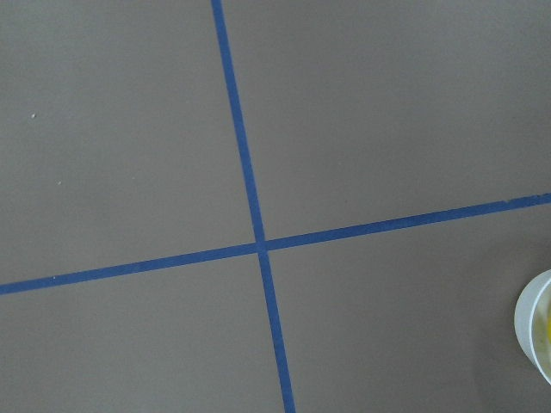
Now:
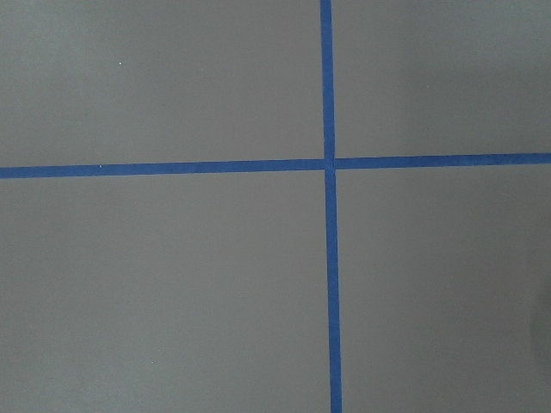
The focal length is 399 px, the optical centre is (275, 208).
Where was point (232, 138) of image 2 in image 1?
[169, 236]
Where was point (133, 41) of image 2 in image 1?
[70, 160]
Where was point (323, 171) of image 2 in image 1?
[256, 254]
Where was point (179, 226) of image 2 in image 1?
[131, 324]
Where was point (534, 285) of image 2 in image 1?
[469, 333]
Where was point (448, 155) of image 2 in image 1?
[369, 223]
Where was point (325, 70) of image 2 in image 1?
[246, 161]
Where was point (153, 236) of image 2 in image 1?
[109, 336]
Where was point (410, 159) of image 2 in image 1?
[334, 232]
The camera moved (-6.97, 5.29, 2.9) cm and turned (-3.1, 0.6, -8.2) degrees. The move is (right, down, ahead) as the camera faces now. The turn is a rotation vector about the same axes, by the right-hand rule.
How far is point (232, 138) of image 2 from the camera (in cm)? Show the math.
Match in image 1: (169, 236)
Lens distortion: small
With the camera's turn undone = (169, 236) rotated by (3.1, -0.6, 8.2) degrees = (163, 199)
Disparity in x = 163 - 232 = -69 px
Pixels from centre = 163 - 275 = -112 px
Depth = (focal length * move right - pixels from centre * move ahead) / disparity = (399 * (-6.97) - (-112) * 2.9) / (-69) = (-2781.03 - (-324.8)) / (-69) = -2456.23 / (-69) = 35.6 cm
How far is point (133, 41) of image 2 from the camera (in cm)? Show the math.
Match in image 1: (70, 160)
Lens distortion: small
With the camera's turn undone = (70, 160) rotated by (3.1, -0.6, 8.2) degrees = (73, 108)
Disparity in y = 108 - 41 = 67 px
Pixels from centre = 108 - 208 = -100 px
Depth = (focal length * move down - pixels from centre * move ahead) / disparity = (399 * 5.29 - (-100) * 2.9) / 67 = (2110.71 - (-290)) / 67 = 2400.71 / 67 = 35.8 cm
